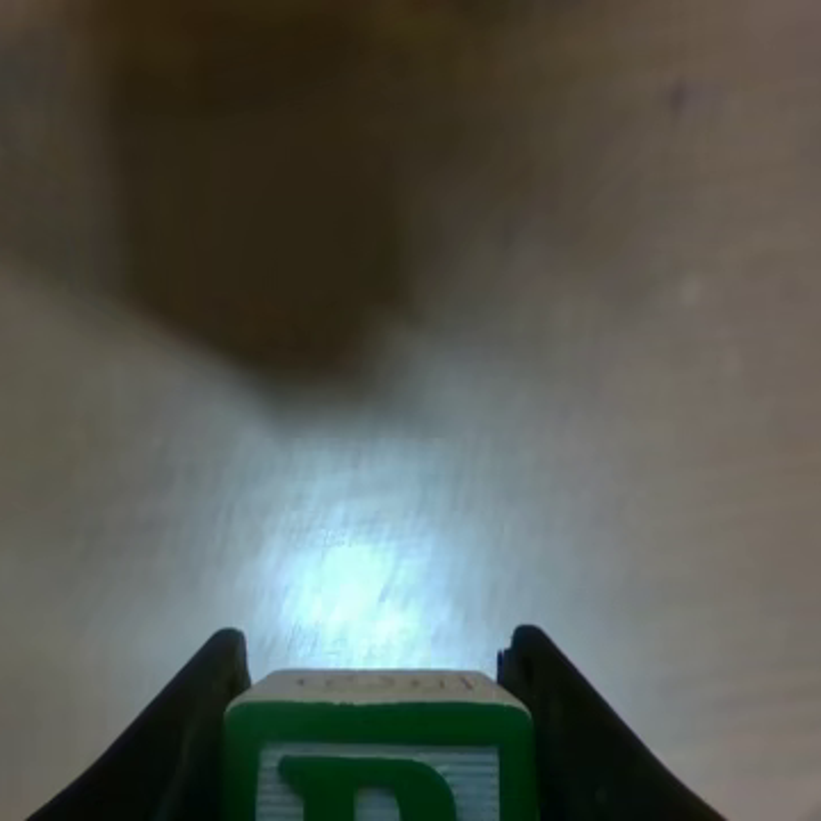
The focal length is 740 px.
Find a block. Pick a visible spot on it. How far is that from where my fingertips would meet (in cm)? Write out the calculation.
Where the fingertips would meet: pixel (356, 673), depth ≈ 9.5 cm
Block: pixel (361, 744), depth ≈ 7.0 cm
Forward = object depth - fingertip depth = 7.0 - 9.5 = -2.5 cm
Right of the fingertips ≈ 0.1 cm
Down from the fingertips ≈ -0.2 cm
Straight-line distance = √(forward² + right² + down²) = √((-2.5)² + 0.1² + (-0.2)²) = 2.5 cm
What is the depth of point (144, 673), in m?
0.157
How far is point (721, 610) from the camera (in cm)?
16.4
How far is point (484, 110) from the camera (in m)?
0.130
